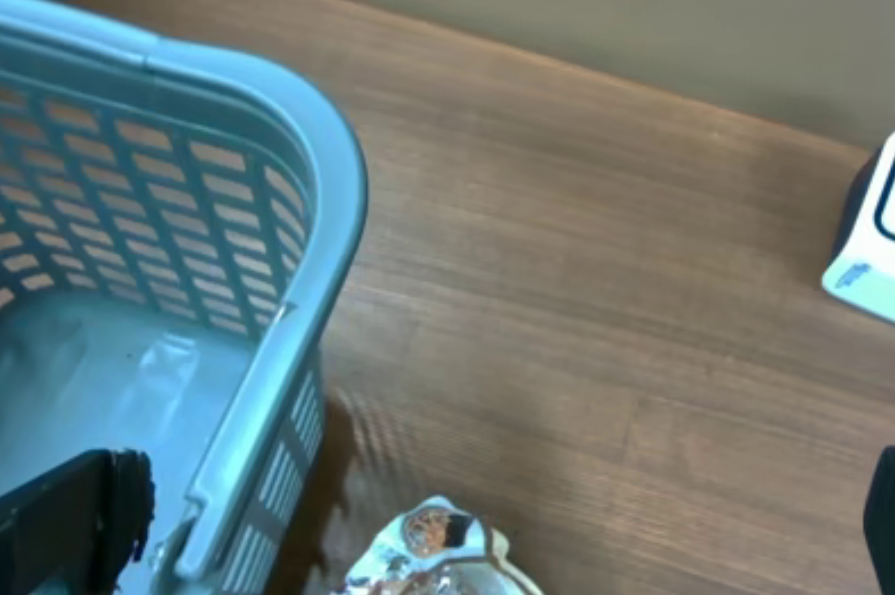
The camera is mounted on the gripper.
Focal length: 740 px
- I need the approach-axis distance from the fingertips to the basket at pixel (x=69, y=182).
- 28.0 cm
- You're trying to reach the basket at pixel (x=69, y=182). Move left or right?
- left
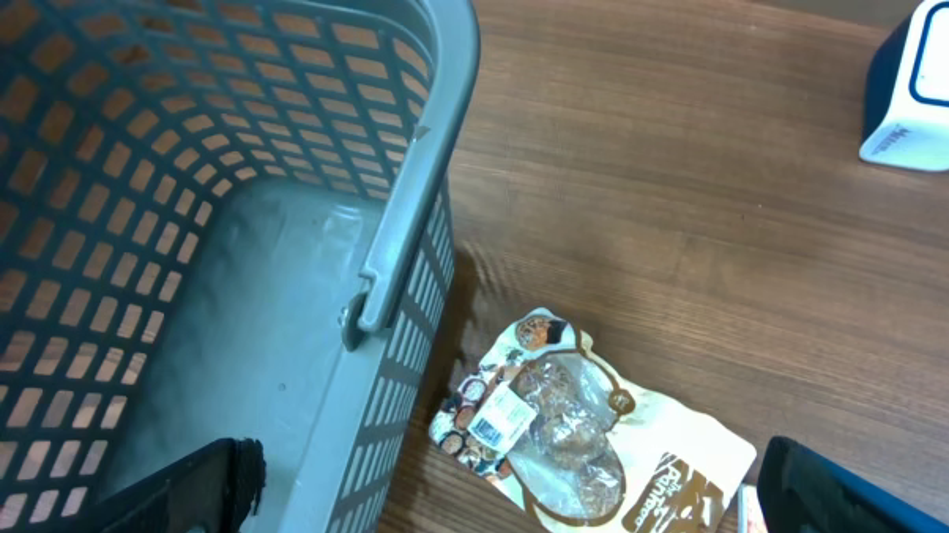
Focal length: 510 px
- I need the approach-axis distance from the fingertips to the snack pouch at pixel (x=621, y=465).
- 22.7 cm
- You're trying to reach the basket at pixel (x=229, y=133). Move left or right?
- left
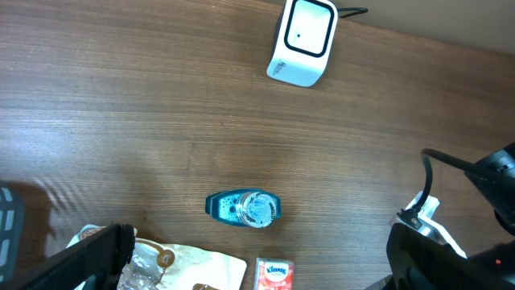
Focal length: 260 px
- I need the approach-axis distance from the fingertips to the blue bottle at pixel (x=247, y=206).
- 10.8 cm
